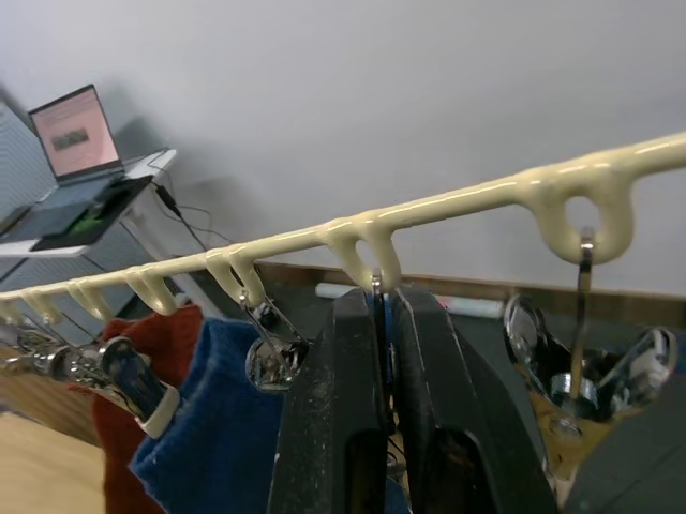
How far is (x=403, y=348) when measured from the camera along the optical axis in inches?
3.04

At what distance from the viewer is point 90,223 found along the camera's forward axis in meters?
0.93

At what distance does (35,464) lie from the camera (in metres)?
0.43

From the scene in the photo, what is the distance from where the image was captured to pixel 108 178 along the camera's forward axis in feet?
3.46

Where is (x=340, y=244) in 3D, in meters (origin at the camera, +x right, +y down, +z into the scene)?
(-0.001, -0.002, 0.102)

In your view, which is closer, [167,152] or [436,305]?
[436,305]

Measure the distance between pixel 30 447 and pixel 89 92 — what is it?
89.4cm

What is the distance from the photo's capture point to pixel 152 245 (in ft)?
3.39

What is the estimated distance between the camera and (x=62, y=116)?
1090 mm

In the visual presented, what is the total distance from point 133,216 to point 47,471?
68.5cm

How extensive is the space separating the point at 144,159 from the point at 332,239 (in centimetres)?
112.3

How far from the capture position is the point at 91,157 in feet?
3.56

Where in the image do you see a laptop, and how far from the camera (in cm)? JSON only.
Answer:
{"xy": [74, 135], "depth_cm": 109.2}

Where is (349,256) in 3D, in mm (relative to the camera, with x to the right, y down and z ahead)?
(2, 1, 101)

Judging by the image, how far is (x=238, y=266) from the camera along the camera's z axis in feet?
0.36

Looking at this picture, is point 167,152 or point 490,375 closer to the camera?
point 490,375

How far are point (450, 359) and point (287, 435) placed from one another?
2.8 cm
